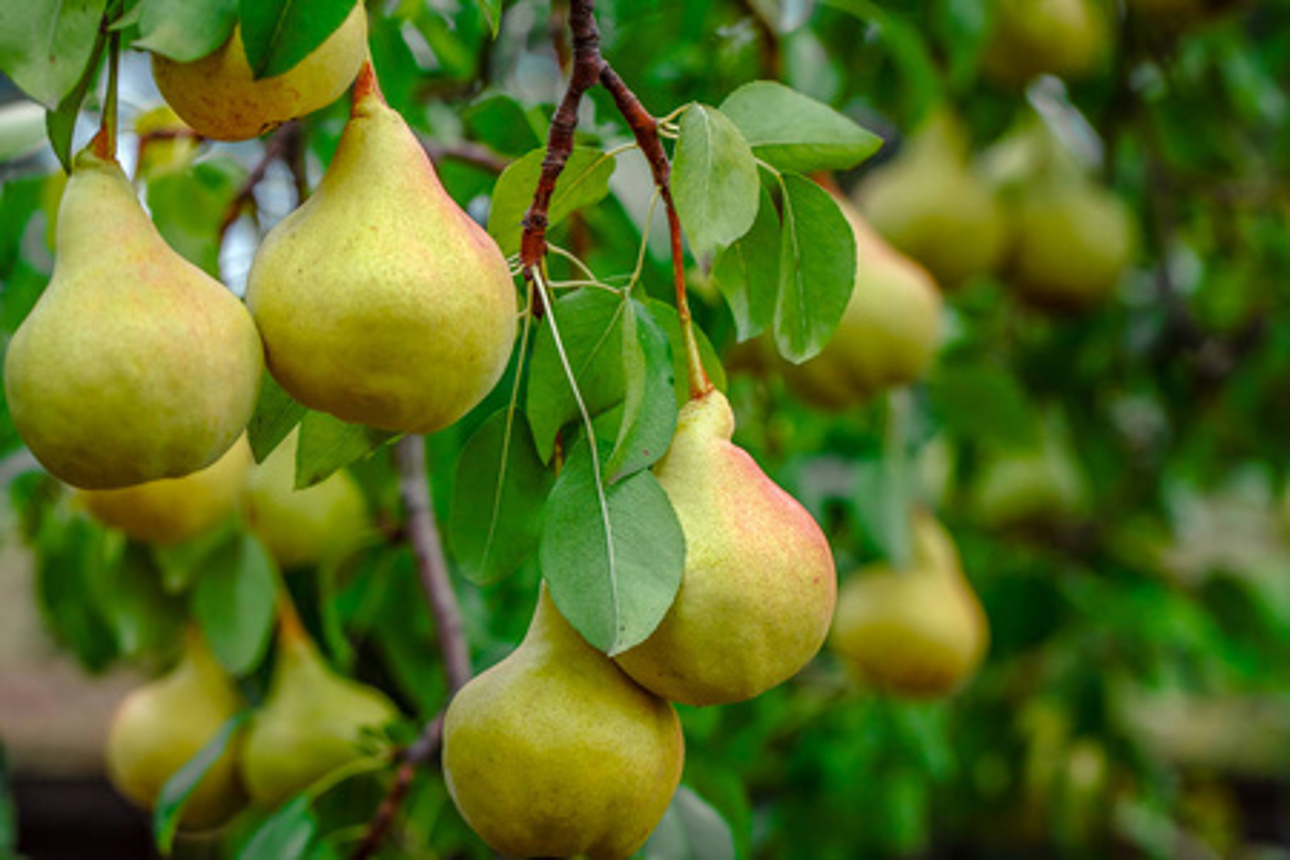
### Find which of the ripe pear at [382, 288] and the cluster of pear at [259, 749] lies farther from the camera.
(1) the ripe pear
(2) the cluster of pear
2

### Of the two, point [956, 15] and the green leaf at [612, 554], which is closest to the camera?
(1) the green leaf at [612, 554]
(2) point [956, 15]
1

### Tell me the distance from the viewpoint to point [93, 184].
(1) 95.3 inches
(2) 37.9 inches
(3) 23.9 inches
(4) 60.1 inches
3

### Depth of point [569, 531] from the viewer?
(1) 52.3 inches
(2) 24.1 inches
2

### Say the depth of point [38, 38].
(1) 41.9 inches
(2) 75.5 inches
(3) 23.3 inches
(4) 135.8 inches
3

